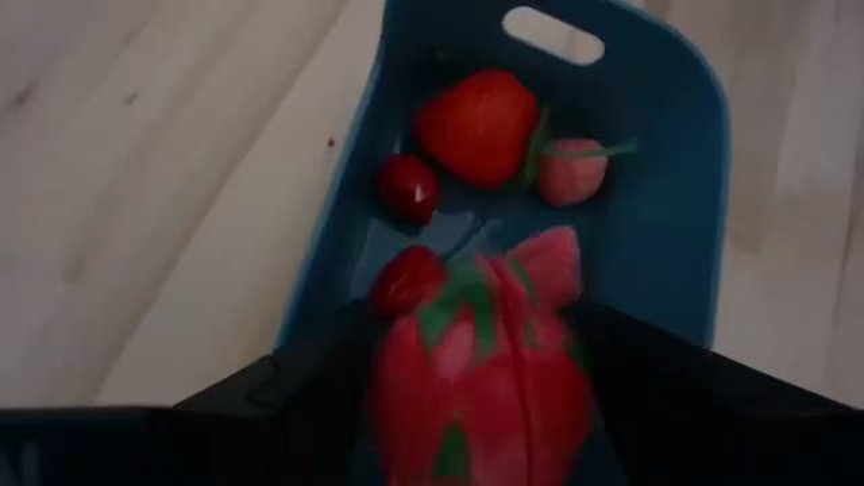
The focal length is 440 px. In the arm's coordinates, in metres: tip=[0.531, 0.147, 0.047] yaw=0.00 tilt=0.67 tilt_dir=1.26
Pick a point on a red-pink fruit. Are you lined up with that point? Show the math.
Red-pink fruit: at (474, 358)
Spot straight below the gripper: (475, 323)
Offset right in the picture ≈ -0.007 m
Offset up in the picture ≈ -0.009 m
Picture right, in the arm's axes = (cos(yaw), sin(yaw)) = (cos(0.00), sin(0.00)) = (1.000, 0.000)
Picture up, in the arm's axes = (-sin(yaw), cos(yaw)) = (0.000, 1.000)
Move = offset right · picture right + offset up · picture up = -0.007 · (1.000, 0.000) + (-0.009) · (0.000, 1.000) = (-0.007, -0.009) m
Target = tip + move = (0.531, 0.147) + (-0.007, -0.009) = (0.524, 0.138) m
Distance to move = √((-0.007)² + (-0.009)²) = 0.011 m
Lined up (within 0.02 m)? 0.011 < 0.02, so yes
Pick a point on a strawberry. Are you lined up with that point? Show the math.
Strawberry: at (475, 127)
Spot straight below the gripper: (475, 323)
Offset right in the picture ≈ 0.006 m
Offset up in the picture ≈ 0.063 m
Picture right, in the arm's axes = (cos(yaw), sin(yaw)) = (cos(0.00), sin(0.00)) = (1.000, 0.000)
Picture up, in the arm's axes = (-sin(yaw), cos(yaw)) = (0.000, 1.000)
Move = offset right · picture right + offset up · picture up = 0.006 · (1.000, 0.000) + 0.063 · (0.000, 1.000) = (0.006, 0.063) m
Target = tip + move = (0.531, 0.147) + (0.006, 0.063) = (0.537, 0.210) m
Distance to move = √(0.006² + 0.063²) = 0.063 m
Lined up (within 0.02 m)? 0.063 ≥ 0.02, so no
